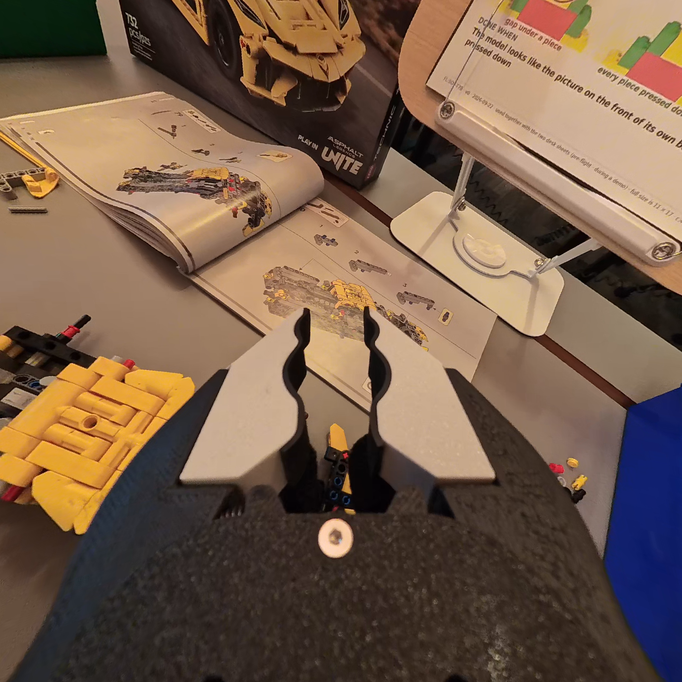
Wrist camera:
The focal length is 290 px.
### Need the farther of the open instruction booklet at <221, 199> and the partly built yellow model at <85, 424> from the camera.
open instruction booklet

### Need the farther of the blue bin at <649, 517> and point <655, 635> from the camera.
blue bin at <649, 517>

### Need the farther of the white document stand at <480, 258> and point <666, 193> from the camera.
white document stand at <480, 258>

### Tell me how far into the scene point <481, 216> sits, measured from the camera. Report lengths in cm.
43.3

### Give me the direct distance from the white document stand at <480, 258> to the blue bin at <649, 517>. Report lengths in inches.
11.1

